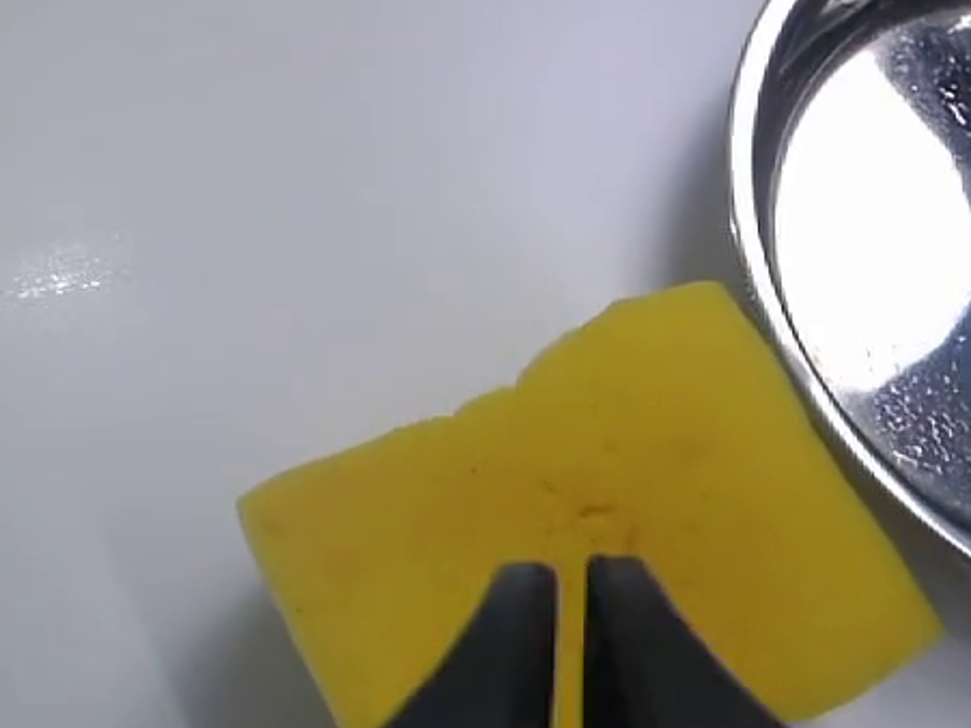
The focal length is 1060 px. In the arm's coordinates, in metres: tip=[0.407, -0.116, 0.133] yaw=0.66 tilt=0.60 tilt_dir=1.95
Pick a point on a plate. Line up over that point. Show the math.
Plate: at (750, 171)
Going straight down, the gripper lands at: (452, 654)
Gap right in the picture ~ 0.076 m
Gap up in the picture ~ 0.129 m
Picture right, in the arm's axes = (cos(yaw), sin(yaw)) = (cos(0.66), sin(0.66)) = (0.790, 0.613)
Picture up, in the arm's axes = (-sin(yaw), cos(yaw)) = (-0.613, 0.790)
Move = gap right * picture right + gap up * picture up = 0.076 * (0.790, 0.613) + 0.129 * (-0.613, 0.790) = (-0.019, 0.148) m
New position = tip + move = (0.407, -0.116) + (-0.019, 0.148) = (0.388, 0.032) m
Length of the move = sqrt((-0.019)**2 + 0.148**2) = 0.149 m
Lined up already (within 0.02 m)? 0.149 >= 0.02, so no
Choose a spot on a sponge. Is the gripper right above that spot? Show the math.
Sponge: at (739, 513)
Going straight down, the gripper lands at: (452, 654)
Gap right in the picture ~ 0.059 m
Gap up in the picture ~ 0.032 m
Picture right, in the arm's axes = (cos(yaw), sin(yaw)) = (cos(0.66), sin(0.66)) = (0.790, 0.613)
Picture up, in the arm's axes = (-sin(yaw), cos(yaw)) = (-0.613, 0.790)
Move = gap right * picture right + gap up * picture up = 0.059 * (0.790, 0.613) + 0.032 * (-0.613, 0.790) = (0.027, 0.061) m
New position = tip + move = (0.407, -0.116) + (0.027, 0.061) = (0.434, -0.055) m
Length of the move = sqrt(0.027**2 + 0.061**2) = 0.067 m
Lined up (within 0.02 m)? 0.067 >= 0.02, so no
